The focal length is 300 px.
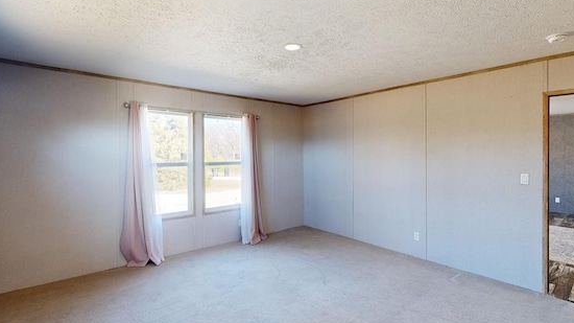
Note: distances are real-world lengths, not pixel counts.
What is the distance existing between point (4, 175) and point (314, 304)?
11.5ft

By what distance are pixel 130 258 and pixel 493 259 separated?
4.52 m

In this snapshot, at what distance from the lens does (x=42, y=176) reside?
3455mm

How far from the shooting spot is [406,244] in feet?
14.3

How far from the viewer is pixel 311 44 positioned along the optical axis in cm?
271

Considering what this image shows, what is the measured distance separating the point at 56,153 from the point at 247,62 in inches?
97.2

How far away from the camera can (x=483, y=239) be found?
3526mm

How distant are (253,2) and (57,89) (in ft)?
9.56

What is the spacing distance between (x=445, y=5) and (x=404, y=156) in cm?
264

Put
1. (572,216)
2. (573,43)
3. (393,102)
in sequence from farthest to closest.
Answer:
(572,216), (393,102), (573,43)

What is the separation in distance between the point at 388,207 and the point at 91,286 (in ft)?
13.0

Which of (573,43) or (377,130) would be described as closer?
(573,43)

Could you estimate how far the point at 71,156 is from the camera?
363 cm

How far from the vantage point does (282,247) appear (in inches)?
187

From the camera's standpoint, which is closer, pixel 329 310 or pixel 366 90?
pixel 329 310

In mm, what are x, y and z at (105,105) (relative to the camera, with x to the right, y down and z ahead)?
(-2307, -724, 3864)

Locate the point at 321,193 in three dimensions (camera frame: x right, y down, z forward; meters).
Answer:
(0.68, 0.61, 5.71)

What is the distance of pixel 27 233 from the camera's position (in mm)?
3382

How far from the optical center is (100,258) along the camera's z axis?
386 cm

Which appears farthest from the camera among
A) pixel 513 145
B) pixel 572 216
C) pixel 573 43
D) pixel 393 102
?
pixel 572 216

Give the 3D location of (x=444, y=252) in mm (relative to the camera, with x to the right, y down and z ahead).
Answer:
(2084, 1198, 3919)

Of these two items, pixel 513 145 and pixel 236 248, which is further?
pixel 236 248

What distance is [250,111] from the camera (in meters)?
5.28
